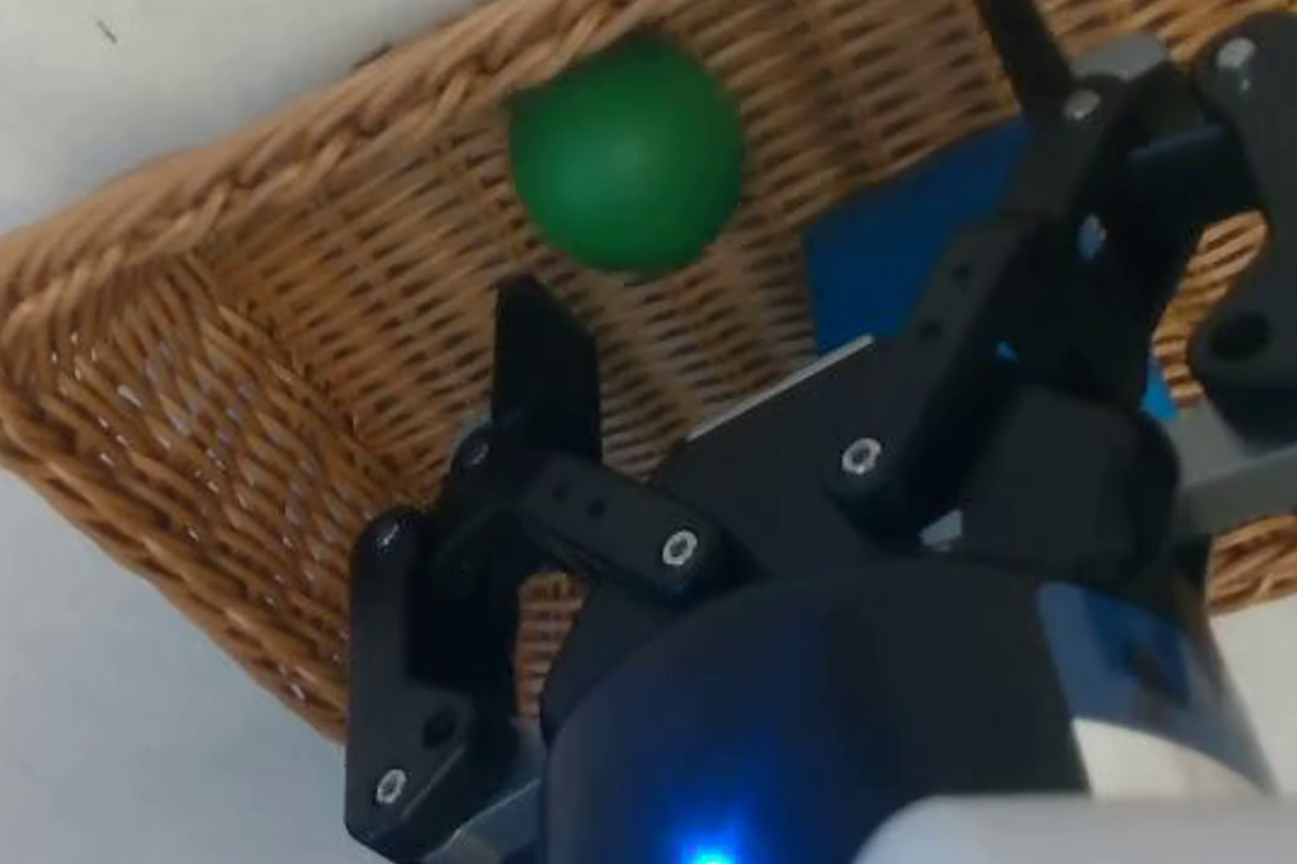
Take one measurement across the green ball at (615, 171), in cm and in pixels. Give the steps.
True size ≈ 4.1 cm
Edge pixels: (530, 216), (736, 109)
Size in the image = sqrt((736 - 530)^2 + (216 - 109)^2) = 232 px
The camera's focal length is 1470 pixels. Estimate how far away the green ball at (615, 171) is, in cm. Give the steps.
Distance = focal length * true size / size in the image = 1470 * 4.1 / 232 = 26.0 cm
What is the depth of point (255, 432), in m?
0.321
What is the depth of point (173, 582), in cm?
30.4
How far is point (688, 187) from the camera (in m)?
0.248
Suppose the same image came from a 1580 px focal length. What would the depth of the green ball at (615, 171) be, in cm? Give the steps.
Distance = focal length * true size / size in the image = 1580 * 4.1 / 232 = 27.9 cm
